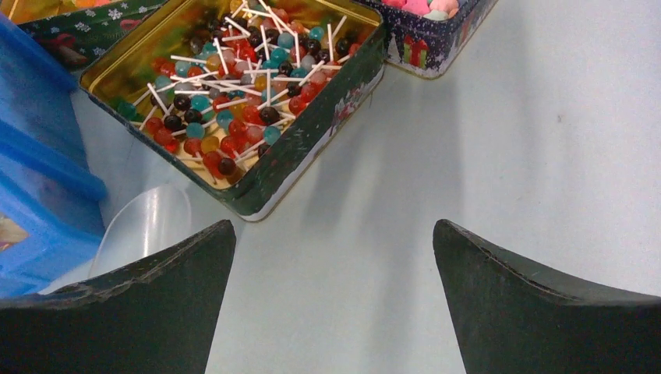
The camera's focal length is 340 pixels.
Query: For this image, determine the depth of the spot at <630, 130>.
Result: 235 millimeters
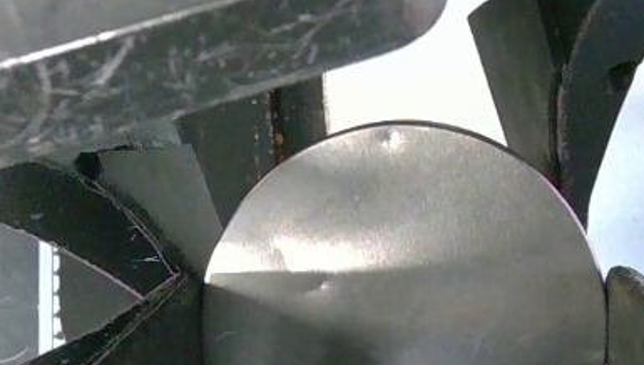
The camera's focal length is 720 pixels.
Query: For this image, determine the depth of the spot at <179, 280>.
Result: 140 millimeters
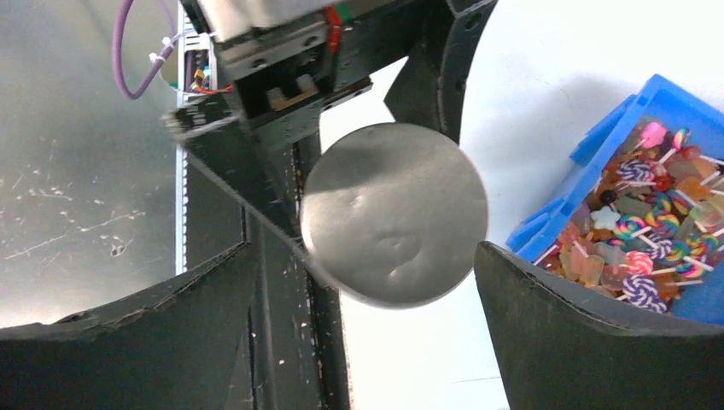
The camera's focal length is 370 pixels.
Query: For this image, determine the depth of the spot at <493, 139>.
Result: 432 millimeters
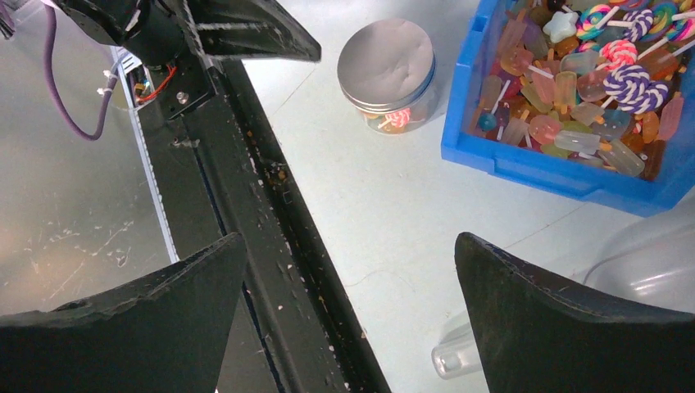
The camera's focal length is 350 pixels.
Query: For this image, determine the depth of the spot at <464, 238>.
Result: 138 millimeters
